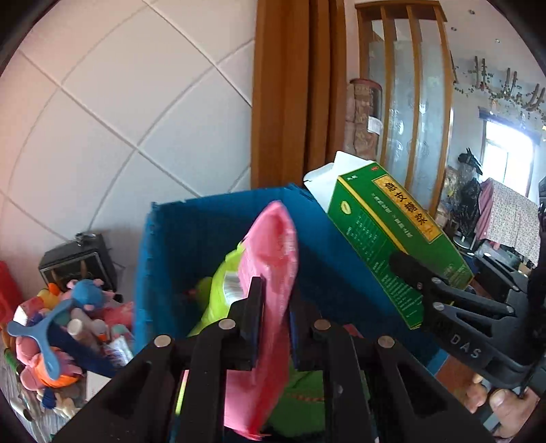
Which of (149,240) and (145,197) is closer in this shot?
(149,240)

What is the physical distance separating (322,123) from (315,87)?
0.552 feet

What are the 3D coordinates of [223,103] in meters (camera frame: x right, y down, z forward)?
(-0.184, -0.475, 0.668)

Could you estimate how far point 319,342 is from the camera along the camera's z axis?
73 millimetres

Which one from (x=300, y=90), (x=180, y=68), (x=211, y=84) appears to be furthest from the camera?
(x=300, y=90)

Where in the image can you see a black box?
(78, 262)

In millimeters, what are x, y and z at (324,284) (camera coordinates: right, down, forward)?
(129, 134, 498)

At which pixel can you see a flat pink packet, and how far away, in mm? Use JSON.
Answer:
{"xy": [270, 273], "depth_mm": 114}

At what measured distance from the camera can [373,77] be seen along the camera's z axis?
1016 millimetres

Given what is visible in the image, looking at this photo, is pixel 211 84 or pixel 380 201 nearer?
pixel 380 201

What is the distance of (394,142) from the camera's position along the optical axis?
3.642 feet

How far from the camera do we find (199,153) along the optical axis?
701mm

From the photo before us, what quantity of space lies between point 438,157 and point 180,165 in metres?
1.354

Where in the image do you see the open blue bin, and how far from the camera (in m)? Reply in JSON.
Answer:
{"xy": [177, 245], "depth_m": 0.515}

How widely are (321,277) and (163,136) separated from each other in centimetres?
66.5

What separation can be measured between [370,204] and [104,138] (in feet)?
2.428

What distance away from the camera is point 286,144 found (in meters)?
0.773

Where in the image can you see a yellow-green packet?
(222, 283)

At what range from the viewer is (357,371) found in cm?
5.2

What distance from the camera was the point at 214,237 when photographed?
1.829 feet

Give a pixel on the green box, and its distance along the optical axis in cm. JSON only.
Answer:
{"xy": [389, 239], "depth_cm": 14.0}

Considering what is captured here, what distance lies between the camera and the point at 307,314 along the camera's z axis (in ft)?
0.287
